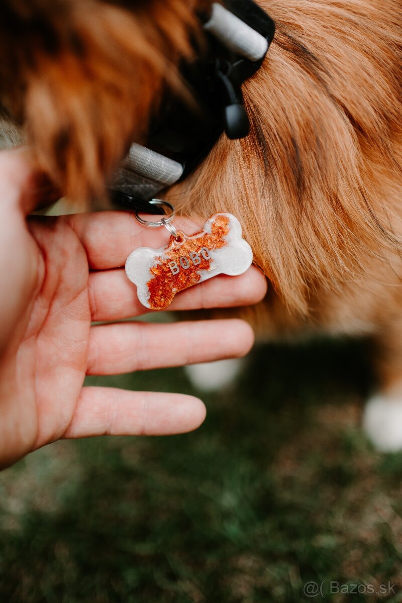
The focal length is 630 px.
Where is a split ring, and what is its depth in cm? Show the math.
Location: (163, 220)
Edges: (138, 221), (174, 210)
Apparent span = √((174 − 138)² + (221 − 210)²) = 38 px
Real span ≈ 1.5 cm
Depth = focal length × real span / apparent span = 630 × 1.5 / 38 = 24.9 cm
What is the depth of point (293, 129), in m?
0.227
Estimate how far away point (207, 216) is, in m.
0.252
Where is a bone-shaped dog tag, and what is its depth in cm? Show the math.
Location: (189, 260)
Edges: (135, 283), (241, 237)
Apparent span = √((241 − 135)² + (283 − 237)²) = 116 px
Real span ≈ 4.7 cm
Depth = focal length × real span / apparent span = 630 × 4.7 / 116 = 25.5 cm
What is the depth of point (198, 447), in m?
0.369
